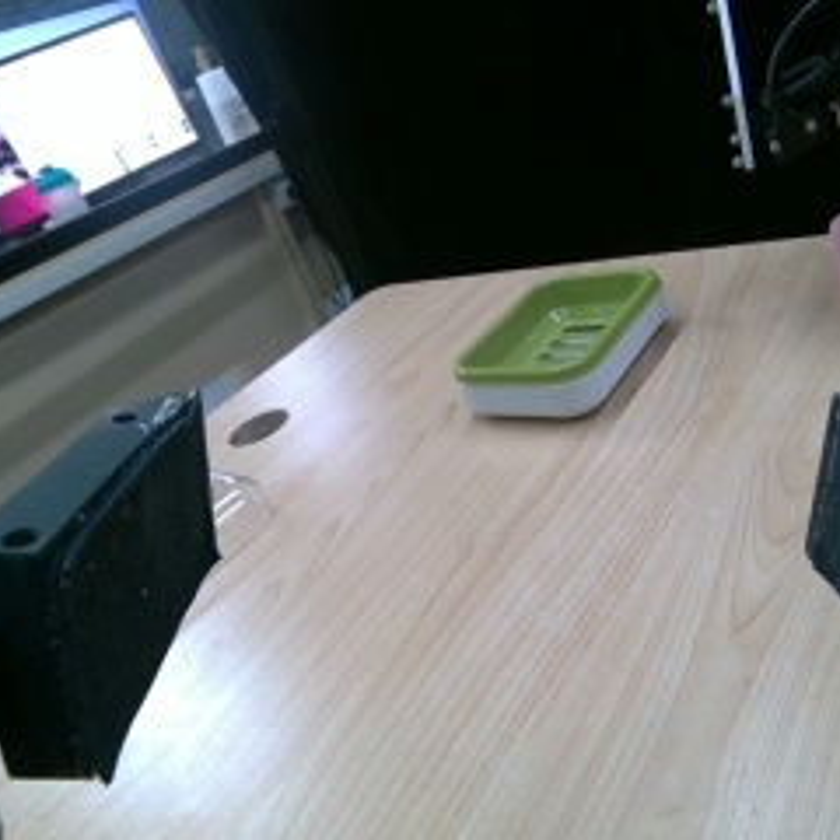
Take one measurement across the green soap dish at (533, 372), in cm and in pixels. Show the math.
Real span ≈ 13.2 cm
Opposite edges: (491, 415), (649, 271)
Apparent span = √((649 − 491)² + (415 − 271)²) = 214 px
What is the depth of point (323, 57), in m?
1.139
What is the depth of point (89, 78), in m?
2.070
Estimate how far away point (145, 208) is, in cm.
193.0
